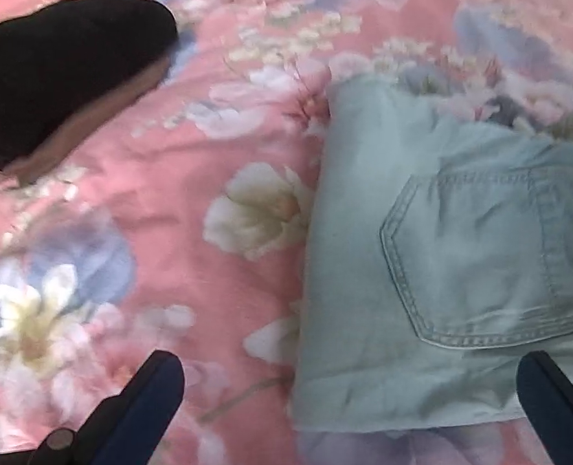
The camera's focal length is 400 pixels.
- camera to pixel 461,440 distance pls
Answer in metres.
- 0.159 m
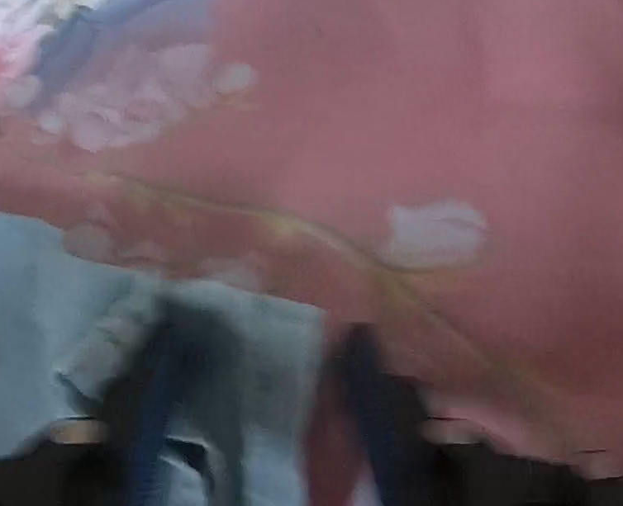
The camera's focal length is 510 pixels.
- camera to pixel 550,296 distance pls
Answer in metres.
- 0.118 m
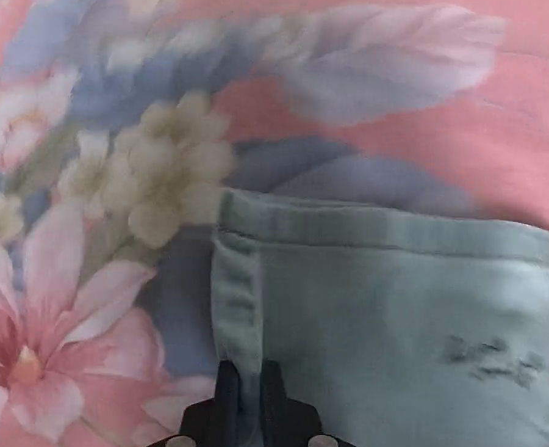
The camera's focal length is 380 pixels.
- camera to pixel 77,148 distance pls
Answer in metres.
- 0.153 m
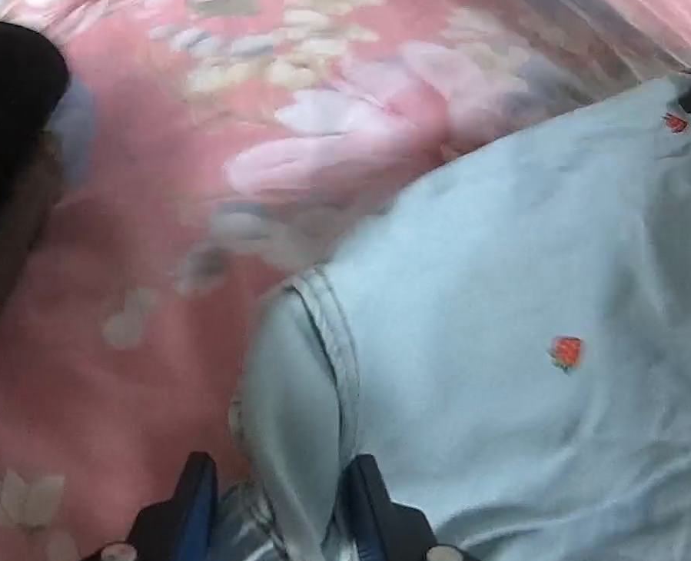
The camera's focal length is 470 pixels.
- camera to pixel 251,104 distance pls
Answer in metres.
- 0.224 m
